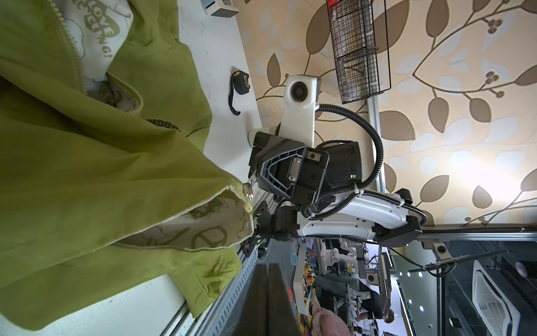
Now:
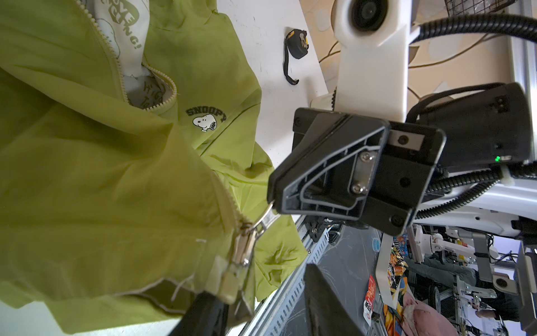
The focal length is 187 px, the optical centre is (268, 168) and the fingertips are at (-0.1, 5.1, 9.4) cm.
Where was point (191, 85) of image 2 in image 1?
[148, 98]
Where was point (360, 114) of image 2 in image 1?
[293, 139]
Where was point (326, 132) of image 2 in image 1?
[278, 143]
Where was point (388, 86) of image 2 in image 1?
[306, 128]
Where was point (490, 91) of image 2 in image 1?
[347, 144]
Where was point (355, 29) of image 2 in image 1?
[293, 98]
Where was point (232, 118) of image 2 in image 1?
[185, 135]
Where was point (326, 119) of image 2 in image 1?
[277, 139]
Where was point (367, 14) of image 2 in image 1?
[299, 93]
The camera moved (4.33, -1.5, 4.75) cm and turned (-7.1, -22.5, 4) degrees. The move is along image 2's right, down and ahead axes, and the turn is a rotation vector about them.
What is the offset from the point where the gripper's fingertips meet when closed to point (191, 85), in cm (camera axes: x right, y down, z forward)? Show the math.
Same point in image 1: (148, 98)
Lens distortion: small
With the camera's turn undone = (148, 98) rotated by (7.1, 22.5, -4) degrees = (227, 89)
Parallax in x = 227 - 191 = 36 px
Pixels from centre = 227 - 268 = -41 px
Depth = (focal length * move right - pixels from centre * move ahead) / parallax = (187 * 4.33 - (-41) * 4.75) / 36 = (809.71 - (-194.75)) / 36 = 1004.46 / 36 = 27.9 cm
Right of the camera ≈ -11.4 cm
Down from the camera ≈ -11.5 cm
Offset = (right, down, depth) - fingertips = (-11.4, -11.5, 27.9) - (-0.1, 5.1, 9.4) = (-11.3, -16.6, 18.5) cm
Is that point where the fingertips would close? no
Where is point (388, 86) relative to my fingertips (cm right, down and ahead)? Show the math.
Same point in image 1: (306, 128)
Lens distortion: small
With the camera's turn undone = (306, 128) rotated by (7.1, 22.5, -4) degrees = (393, 87)
Parallax in x = 393 - 388 = 5 px, too small to triangulate
Depth by eye ≈ 12.7 cm
Right of the camera ≈ 8.1 cm
Down from the camera ≈ -5.2 cm
Offset = (right, down, depth) - fingertips = (8.1, -5.2, 12.7) - (-0.1, 5.1, 9.4) = (8.2, -10.3, 3.3) cm
Is that point where the fingertips would close? no
